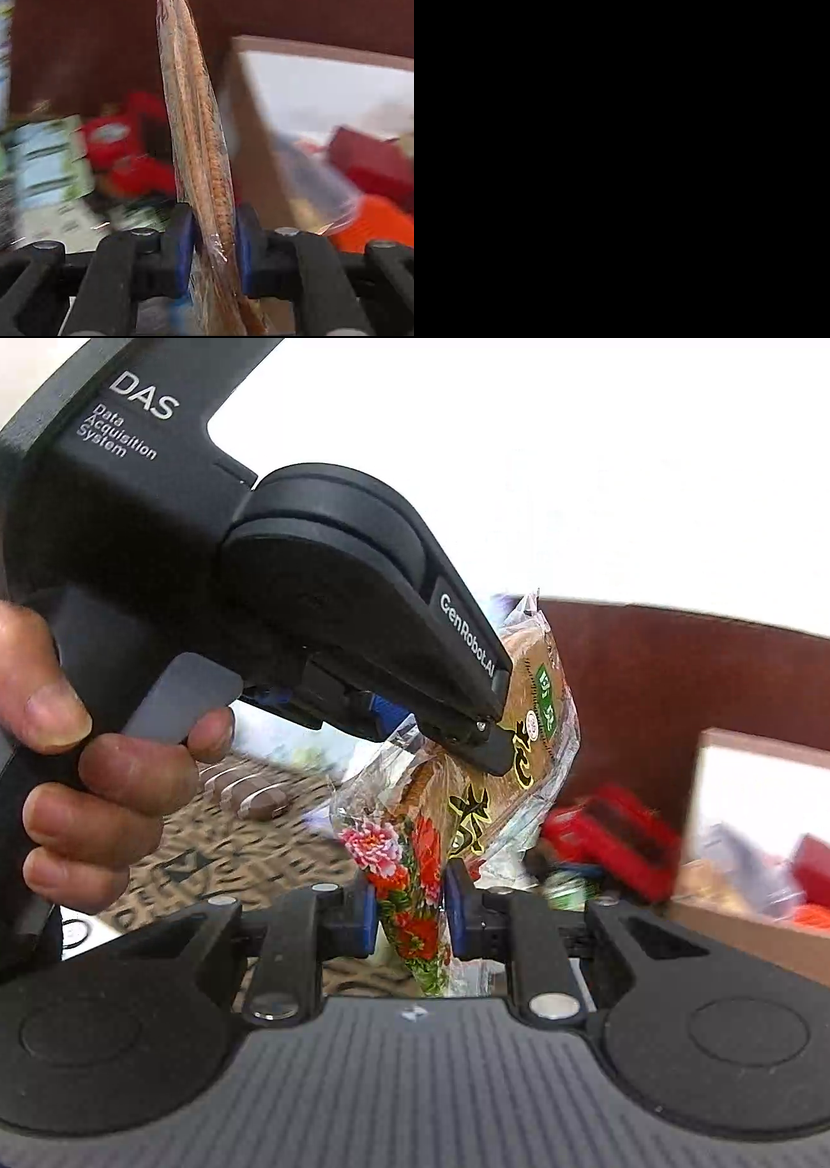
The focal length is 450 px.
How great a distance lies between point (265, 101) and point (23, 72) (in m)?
0.257

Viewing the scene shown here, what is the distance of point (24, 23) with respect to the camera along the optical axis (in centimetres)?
38.0

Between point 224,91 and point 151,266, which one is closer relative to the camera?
point 151,266

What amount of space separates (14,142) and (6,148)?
0.011m

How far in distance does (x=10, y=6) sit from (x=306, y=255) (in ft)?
1.243

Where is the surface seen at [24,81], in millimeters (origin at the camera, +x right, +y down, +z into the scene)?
(-189, -85, 423)

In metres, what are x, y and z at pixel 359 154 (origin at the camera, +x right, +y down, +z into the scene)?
(0.145, -0.011, 0.404)

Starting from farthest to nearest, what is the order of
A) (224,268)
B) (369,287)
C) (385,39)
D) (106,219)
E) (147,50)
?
(385,39) → (147,50) → (106,219) → (224,268) → (369,287)

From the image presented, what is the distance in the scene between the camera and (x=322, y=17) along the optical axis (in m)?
0.439

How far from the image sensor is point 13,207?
349mm

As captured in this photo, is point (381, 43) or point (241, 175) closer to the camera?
point (241, 175)

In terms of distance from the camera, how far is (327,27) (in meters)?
0.448

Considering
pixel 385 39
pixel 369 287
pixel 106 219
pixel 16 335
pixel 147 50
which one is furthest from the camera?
pixel 385 39

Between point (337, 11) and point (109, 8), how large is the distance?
0.238 metres

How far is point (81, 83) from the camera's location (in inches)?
17.26

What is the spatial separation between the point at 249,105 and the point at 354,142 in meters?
0.122

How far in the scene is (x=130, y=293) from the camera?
0.080 meters

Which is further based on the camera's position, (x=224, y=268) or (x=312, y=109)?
(x=312, y=109)

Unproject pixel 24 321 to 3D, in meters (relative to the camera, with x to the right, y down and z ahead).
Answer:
(-0.032, 0.028, 0.072)

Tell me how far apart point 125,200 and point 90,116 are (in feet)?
0.468

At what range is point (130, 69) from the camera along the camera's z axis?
43.9cm

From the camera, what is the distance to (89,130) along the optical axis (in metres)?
0.437

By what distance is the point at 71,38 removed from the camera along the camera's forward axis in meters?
0.402
